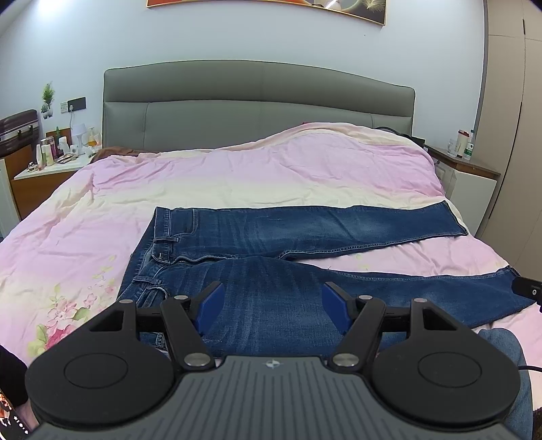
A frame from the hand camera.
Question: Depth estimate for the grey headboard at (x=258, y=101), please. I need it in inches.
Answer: 47.5 in

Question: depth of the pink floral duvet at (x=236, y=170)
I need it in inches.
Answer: 35.9 in

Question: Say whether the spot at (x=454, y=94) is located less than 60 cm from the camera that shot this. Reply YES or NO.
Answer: NO

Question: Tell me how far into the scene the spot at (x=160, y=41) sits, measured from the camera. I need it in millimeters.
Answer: 1073 mm

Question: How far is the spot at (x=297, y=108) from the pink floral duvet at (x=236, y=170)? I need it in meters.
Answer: 0.584 m

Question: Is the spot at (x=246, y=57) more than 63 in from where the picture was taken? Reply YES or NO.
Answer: NO

